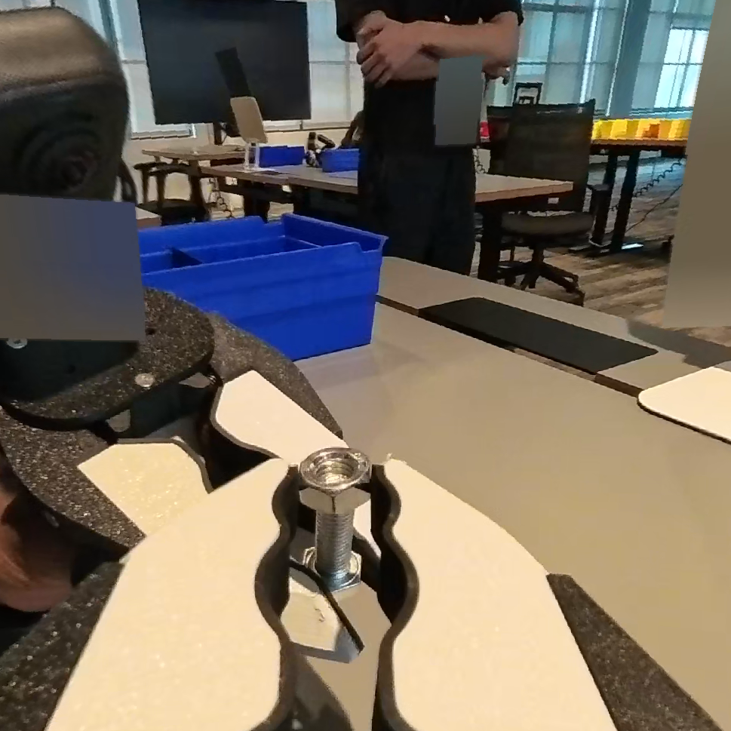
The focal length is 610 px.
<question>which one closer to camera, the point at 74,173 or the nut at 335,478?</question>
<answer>the nut at 335,478</answer>
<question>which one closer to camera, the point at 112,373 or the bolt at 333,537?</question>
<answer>the bolt at 333,537</answer>
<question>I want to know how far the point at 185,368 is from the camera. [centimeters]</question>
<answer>around 19.6 cm</answer>
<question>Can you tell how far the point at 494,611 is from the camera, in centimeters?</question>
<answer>around 8.0 cm</answer>
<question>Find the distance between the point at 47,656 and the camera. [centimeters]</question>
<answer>around 6.8 cm</answer>
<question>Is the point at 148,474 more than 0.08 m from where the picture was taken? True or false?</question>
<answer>true</answer>
